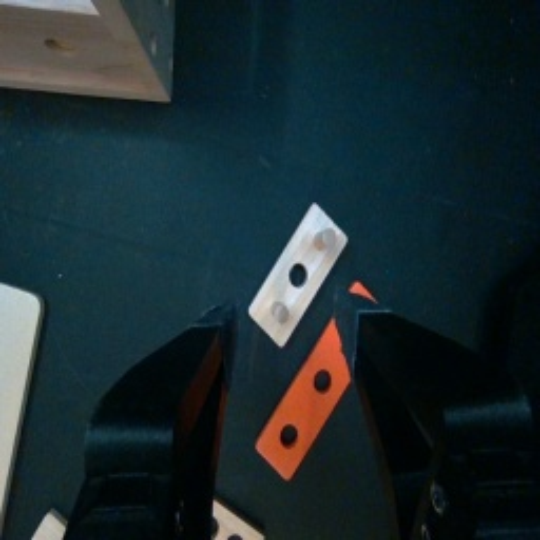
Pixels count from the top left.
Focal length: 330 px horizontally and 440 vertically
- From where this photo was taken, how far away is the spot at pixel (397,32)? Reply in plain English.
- Roughly 240 millimeters from the viewpoint.
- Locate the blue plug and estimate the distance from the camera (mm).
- No blue plug in view, so I can't say.
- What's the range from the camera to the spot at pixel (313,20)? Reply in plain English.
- Maybe 238 millimeters.
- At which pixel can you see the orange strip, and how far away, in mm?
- (306,395), 234 millimeters
